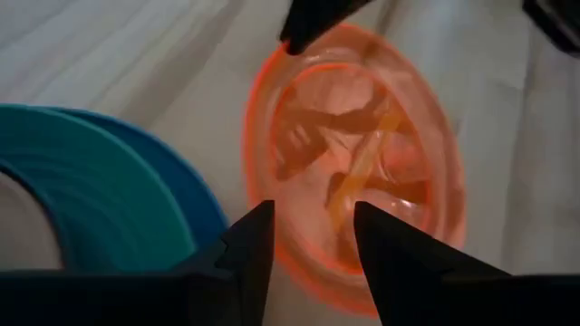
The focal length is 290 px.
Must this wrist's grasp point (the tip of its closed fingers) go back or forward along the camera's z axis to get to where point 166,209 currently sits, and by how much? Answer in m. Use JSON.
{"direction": "forward", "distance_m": 0.024}

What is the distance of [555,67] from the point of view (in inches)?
11.14

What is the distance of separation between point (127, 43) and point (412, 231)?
255 millimetres

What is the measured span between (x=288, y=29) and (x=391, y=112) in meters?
0.09

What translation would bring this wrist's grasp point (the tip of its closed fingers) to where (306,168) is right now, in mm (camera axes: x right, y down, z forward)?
(-2, -17, 58)

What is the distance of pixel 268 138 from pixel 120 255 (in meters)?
0.09

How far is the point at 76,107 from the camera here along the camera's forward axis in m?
0.20

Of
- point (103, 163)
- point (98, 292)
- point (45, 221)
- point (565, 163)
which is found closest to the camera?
point (98, 292)

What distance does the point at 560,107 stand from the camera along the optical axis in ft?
0.85

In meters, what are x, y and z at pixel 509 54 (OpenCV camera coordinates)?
(0.212, -0.109, 0.283)

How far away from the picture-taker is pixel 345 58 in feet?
0.61

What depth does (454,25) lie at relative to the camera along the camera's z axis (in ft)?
0.97

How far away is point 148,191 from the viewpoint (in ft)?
0.45

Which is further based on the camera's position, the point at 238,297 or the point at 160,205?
the point at 160,205

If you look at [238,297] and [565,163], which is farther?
[565,163]

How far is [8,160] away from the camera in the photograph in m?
0.15

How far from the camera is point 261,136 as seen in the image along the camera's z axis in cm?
16.5

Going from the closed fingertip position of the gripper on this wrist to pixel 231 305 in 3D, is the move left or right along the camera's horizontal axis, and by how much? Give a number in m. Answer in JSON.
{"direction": "left", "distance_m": 0.021}

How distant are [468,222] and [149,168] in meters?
0.20

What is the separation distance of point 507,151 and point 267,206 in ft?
0.73

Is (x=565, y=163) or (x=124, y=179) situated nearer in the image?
(x=124, y=179)

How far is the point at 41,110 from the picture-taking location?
0.505 feet

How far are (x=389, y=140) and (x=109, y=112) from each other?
190 millimetres

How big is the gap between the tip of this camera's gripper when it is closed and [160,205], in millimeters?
75

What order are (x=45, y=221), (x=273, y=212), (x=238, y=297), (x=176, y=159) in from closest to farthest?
(x=238, y=297) → (x=273, y=212) → (x=45, y=221) → (x=176, y=159)

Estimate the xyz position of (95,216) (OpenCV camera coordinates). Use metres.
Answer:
(-0.093, 0.024, 0.138)

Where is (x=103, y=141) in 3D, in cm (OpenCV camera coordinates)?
(-9.5, -1.2, 14.7)
